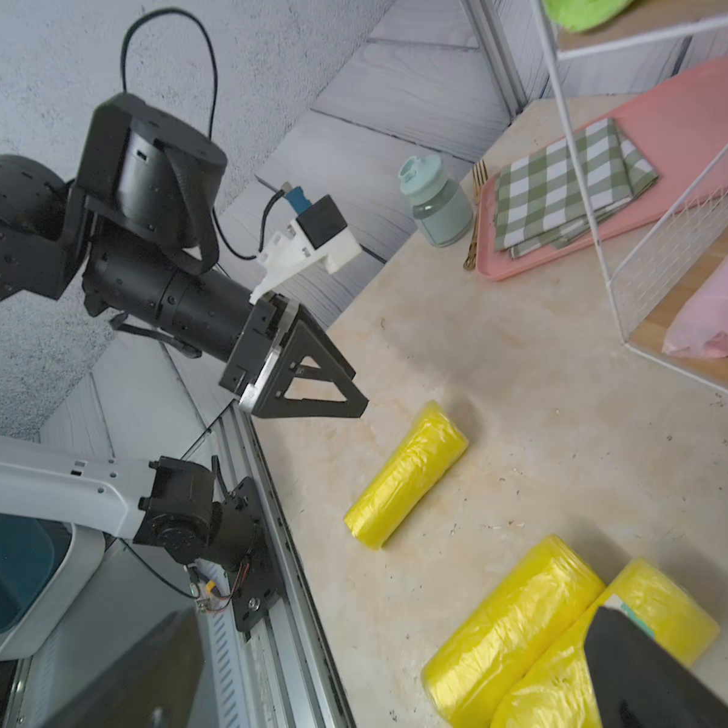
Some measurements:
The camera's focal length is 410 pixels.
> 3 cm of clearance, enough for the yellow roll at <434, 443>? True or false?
false
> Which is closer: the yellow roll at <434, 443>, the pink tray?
yellow roll
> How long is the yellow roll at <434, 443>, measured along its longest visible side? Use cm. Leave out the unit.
13.5
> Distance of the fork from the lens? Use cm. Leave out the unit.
64.3
